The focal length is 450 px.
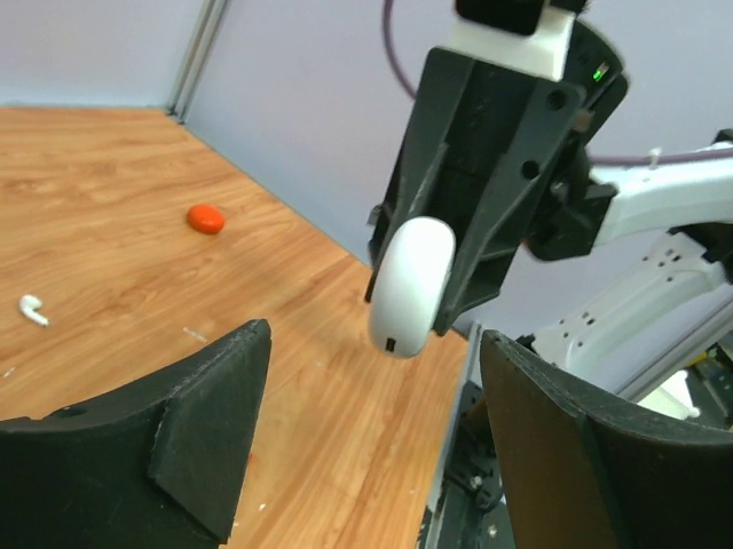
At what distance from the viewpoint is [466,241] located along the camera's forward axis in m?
0.173

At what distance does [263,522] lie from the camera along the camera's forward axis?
1.152 ft

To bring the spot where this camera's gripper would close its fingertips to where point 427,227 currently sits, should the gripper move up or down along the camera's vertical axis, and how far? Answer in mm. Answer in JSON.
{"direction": "up", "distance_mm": 35}

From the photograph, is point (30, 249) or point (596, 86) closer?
point (596, 86)

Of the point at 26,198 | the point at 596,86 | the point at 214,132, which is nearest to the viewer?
the point at 596,86

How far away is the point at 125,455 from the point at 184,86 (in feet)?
3.139

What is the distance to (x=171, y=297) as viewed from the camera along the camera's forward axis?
1.578ft

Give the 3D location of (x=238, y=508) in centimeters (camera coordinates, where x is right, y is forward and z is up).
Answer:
(-10.6, 34.8, -18.1)

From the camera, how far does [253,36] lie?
2.681ft

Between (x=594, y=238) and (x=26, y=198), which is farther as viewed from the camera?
(x=26, y=198)

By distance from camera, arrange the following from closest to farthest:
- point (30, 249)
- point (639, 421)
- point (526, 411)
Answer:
point (639, 421) < point (526, 411) < point (30, 249)

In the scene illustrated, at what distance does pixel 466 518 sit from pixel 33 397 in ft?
1.351

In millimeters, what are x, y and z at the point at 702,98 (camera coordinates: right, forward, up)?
(473, 635, 259)

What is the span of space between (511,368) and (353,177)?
77.5 centimetres

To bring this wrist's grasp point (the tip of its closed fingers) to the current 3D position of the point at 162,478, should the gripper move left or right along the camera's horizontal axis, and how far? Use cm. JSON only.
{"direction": "left", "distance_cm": 3.8}

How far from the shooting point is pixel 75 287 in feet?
1.388

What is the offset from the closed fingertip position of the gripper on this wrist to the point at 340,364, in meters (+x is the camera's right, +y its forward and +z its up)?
(-0.040, 0.402, -0.087)

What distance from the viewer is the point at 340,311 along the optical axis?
25.20 inches

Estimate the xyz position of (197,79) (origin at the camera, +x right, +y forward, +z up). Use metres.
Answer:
(-0.347, 0.874, 0.393)

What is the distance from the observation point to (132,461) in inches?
2.80

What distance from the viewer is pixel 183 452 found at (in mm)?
89

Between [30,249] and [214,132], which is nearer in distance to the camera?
[30,249]

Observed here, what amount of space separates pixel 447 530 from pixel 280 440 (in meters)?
0.190

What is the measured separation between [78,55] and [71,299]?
453 mm

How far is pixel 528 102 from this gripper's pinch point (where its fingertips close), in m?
0.125

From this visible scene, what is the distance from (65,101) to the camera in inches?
26.91

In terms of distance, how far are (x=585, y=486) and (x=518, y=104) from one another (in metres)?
0.175
